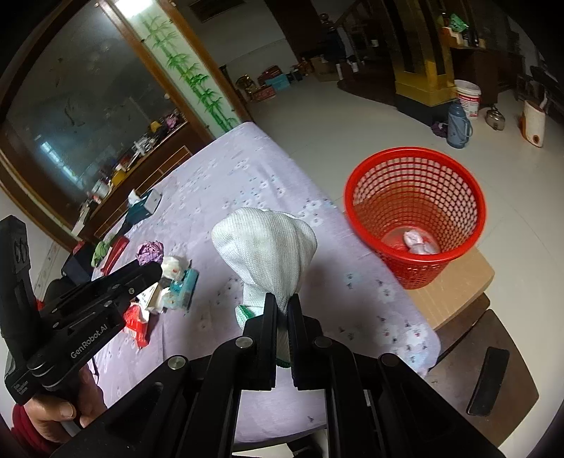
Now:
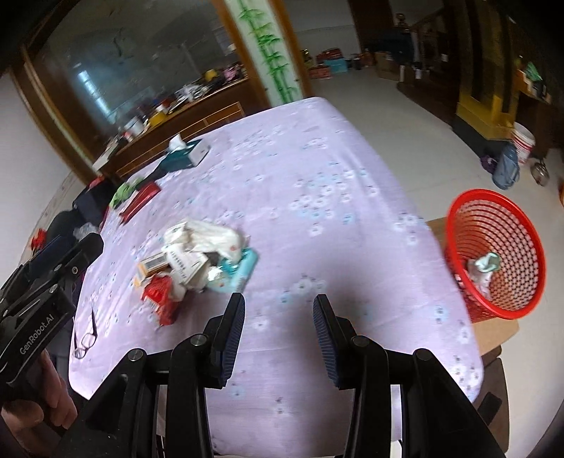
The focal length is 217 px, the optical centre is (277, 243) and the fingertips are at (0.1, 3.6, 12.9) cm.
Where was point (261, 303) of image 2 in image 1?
[202, 309]
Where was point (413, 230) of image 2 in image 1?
[316, 213]
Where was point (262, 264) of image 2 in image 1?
[201, 279]
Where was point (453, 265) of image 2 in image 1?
[359, 232]
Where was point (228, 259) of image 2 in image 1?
[174, 280]
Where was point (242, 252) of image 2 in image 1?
[184, 272]
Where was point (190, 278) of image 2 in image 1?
[149, 301]
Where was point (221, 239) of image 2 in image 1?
[166, 266]
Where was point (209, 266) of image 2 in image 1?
[161, 290]
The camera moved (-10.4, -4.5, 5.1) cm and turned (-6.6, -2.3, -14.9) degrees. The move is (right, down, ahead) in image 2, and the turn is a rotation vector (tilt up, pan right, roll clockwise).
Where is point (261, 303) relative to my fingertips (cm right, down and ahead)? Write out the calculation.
Match in image 1: (202, 309)
Lens distortion: too large to triangulate
Depth by eye: about 28.6 cm
Right of the camera: about -2.3 cm
Down from the camera: about 8.1 cm
From the fingertips = (right, down, depth) - fingertips = (-2.3, 8.1, 28.6) - (0.1, 3.6, 12.9) = (-2.4, 4.5, 15.7) cm
Would the fingertips close on that exact spot? no
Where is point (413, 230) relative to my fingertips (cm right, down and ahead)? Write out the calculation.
Match in image 1: (316, 213)
Lens distortion: too large to triangulate
Depth by eye: about 26.1 cm
Right of the camera: about 19.0 cm
Down from the camera: about -1.7 cm
From the fingertips = (right, down, depth) - fingertips = (19.0, -1.7, 26.1) - (0.1, 3.6, 12.9) = (18.9, -5.3, 13.2) cm
Would the fingertips close on that exact spot? no
